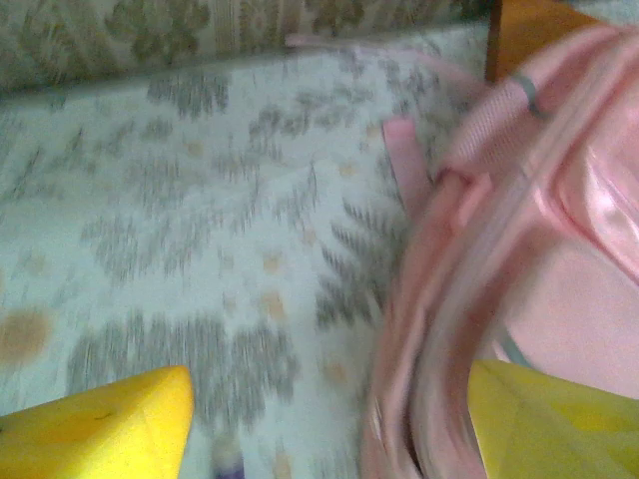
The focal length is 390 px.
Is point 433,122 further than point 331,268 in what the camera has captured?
Yes

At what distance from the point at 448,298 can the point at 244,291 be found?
12.4 centimetres

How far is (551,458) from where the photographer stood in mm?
61

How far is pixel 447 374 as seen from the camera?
19.8 cm

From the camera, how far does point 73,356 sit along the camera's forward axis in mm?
218

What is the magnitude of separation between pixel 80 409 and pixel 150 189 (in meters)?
0.20

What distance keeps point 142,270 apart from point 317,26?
9.30 inches

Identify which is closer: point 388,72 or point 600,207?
point 600,207

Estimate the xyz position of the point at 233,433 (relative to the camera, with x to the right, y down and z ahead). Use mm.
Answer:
(-52, 113, 225)

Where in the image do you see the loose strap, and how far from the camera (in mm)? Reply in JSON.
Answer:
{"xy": [404, 170], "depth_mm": 297}

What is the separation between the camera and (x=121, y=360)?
22.3 centimetres

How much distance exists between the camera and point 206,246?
0.821ft

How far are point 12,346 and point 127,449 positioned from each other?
20.3 cm

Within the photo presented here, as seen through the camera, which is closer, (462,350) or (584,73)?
(462,350)

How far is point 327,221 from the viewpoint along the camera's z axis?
273 mm

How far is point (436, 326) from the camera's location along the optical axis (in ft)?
0.67

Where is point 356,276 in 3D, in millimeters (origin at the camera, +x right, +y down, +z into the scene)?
(23, 25, 266)

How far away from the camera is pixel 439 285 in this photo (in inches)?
8.21
